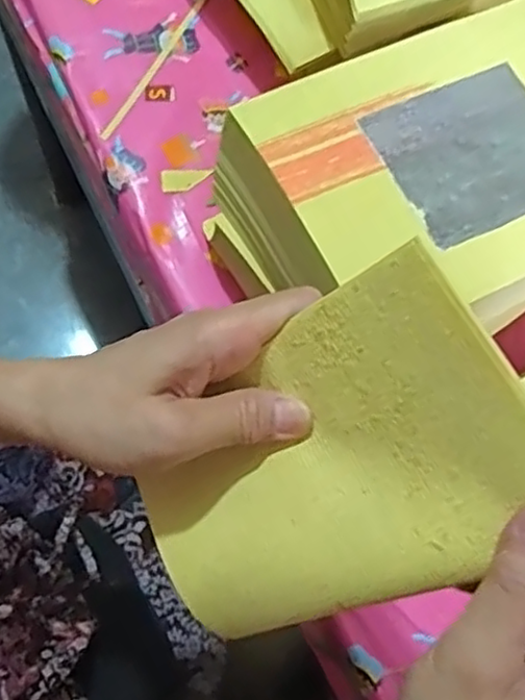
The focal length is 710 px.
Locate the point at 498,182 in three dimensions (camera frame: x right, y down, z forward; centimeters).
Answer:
(13.2, -9.4, 41.3)

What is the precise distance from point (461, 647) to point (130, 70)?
472mm

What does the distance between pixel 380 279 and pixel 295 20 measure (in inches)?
13.77

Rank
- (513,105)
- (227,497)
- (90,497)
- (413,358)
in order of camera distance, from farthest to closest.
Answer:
(90,497) → (513,105) → (227,497) → (413,358)

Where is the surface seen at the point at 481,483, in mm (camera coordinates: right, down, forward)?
(76, 47, 259)

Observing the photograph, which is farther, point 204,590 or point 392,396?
point 204,590

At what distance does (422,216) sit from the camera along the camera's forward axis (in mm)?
399

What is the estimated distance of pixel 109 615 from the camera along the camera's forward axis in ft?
1.563

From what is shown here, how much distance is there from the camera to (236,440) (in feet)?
0.911

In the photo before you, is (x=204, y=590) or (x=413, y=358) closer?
(x=413, y=358)

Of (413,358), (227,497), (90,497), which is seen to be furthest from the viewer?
(90,497)

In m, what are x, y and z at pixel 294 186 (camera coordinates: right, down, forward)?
(0.017, -0.089, 0.388)

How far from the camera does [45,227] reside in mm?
1273

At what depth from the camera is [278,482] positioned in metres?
0.292

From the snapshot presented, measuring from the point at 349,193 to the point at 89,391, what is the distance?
20.1cm

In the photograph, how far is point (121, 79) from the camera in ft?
1.790

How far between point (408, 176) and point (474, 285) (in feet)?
0.232

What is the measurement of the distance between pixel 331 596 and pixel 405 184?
0.229 m

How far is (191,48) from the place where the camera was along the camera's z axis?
22.12 inches

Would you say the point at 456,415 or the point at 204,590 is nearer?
the point at 456,415

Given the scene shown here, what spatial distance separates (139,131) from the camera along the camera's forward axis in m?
0.535

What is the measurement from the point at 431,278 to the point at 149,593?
46.7cm

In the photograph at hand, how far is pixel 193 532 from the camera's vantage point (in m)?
0.301
